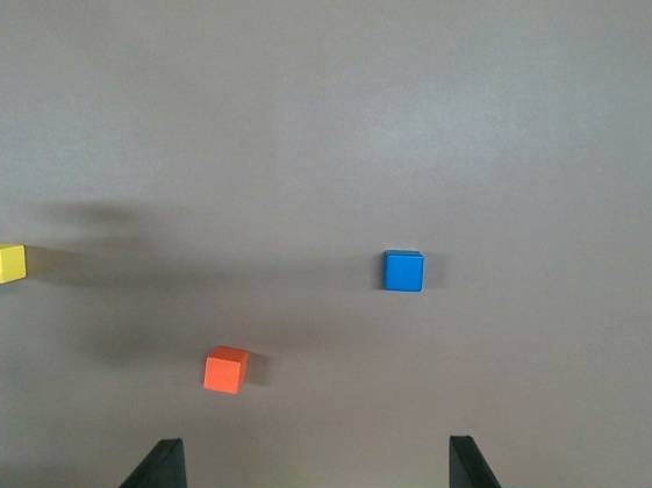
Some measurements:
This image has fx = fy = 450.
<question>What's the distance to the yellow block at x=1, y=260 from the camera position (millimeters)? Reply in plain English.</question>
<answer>From the viewpoint of this photo, the yellow block at x=1, y=260 is 627 millimeters away.</answer>
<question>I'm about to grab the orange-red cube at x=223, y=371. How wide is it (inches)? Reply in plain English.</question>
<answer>Side to side, the width of the orange-red cube at x=223, y=371 is about 2.3 inches.</answer>
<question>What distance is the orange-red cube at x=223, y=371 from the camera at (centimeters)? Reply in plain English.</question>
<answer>The z-distance from the camera to the orange-red cube at x=223, y=371 is 64.8 centimeters.</answer>
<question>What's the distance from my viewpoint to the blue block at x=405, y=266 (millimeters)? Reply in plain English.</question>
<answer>Measured from the camera, the blue block at x=405, y=266 is 605 millimeters away.</answer>
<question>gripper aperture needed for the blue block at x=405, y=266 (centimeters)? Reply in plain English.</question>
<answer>Measured across, the blue block at x=405, y=266 comes to 5.1 centimeters.</answer>
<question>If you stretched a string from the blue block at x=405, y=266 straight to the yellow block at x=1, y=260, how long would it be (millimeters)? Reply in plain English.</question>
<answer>Going straight from the blue block at x=405, y=266 to the yellow block at x=1, y=260 covers 565 millimeters.</answer>
